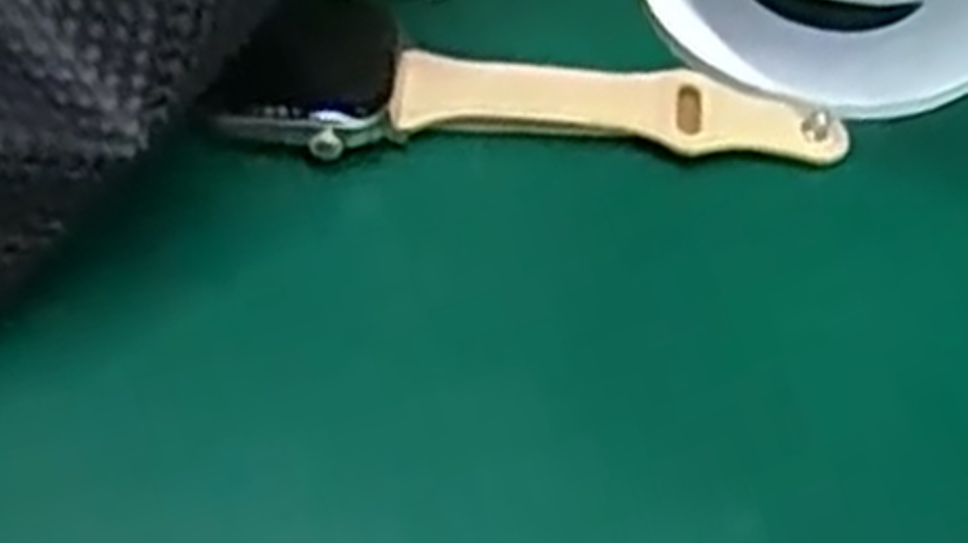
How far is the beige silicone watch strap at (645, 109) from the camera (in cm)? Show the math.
Opposite edges: (389, 94), (844, 126)
Physical size: about 9.2 cm
Size in the image = sqrt((844 - 389)^2 + (126 - 94)^2) = 456 px
Focal length: about 1640 px
Depth = focal length * physical size / size in the image = 1640 * 9.2 / 456 = 33.1 cm
